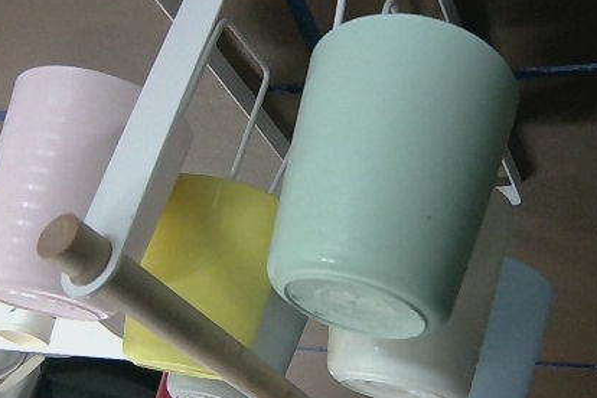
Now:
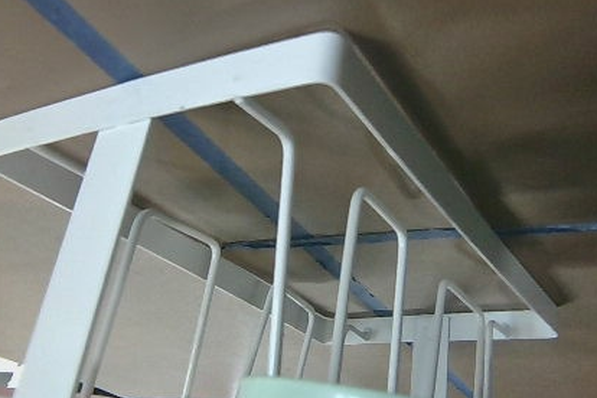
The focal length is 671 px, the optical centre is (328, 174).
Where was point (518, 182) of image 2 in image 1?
[502, 15]
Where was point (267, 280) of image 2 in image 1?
[291, 139]
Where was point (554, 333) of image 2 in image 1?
[518, 202]
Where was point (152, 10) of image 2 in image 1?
out of view
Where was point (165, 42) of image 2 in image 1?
out of view
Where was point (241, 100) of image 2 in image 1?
out of view
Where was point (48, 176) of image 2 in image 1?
out of view
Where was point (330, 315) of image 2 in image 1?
hidden
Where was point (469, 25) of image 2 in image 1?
out of view
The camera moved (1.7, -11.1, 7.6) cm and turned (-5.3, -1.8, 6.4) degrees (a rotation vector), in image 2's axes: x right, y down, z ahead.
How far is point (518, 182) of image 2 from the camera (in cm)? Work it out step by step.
In image 1: (502, 15)
Lens distortion: small
Without the rotation = (502, 15) rotated by (5.3, 1.8, -6.4) degrees = (507, -74)
Parallax in y = -74 - 182 = -256 px
Pixels from centre = -74 - 174 = -248 px
Depth = (focal length · move down - pixels from centre · move ahead) / parallax = (671 · (-11.1) - (-248) · 7.6) / (-256) = (-7448.1 - (-1884.8)) / (-256) = -5563.3 / (-256) = 21.7 cm
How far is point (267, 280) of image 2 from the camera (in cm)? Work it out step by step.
In image 1: (291, 139)
Lens distortion: small
Without the rotation = (291, 139) rotated by (5.3, 1.8, -6.4) degrees = (305, 80)
Parallax in y = 80 - 280 = -200 px
Pixels from centre = 80 - 174 = -94 px
Depth = (focal length · move down - pixels from centre · move ahead) / parallax = (671 · (-11.1) - (-94) · 7.6) / (-200) = (-7448.1 - (-714.4)) / (-200) = -6733.7 / (-200) = 33.7 cm
